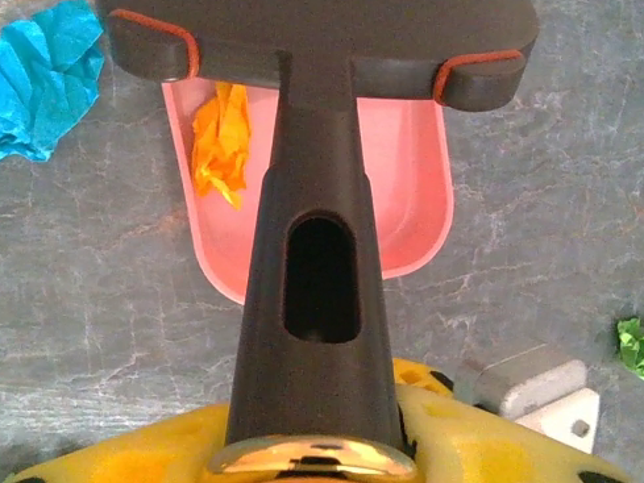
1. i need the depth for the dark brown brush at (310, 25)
14.6 centimeters or so.
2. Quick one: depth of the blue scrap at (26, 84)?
It's 18.3 centimeters away.
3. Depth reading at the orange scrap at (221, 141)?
I'd estimate 22.9 centimeters.
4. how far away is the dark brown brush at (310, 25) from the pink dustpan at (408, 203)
That's roughly 16.9 centimeters.
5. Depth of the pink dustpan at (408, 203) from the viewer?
I'd estimate 30.1 centimeters.
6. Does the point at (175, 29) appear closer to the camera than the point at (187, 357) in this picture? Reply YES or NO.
YES
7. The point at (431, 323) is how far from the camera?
That's 34.4 centimeters.
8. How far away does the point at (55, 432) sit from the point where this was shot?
The camera is 25.2 centimeters from the point at (55, 432).
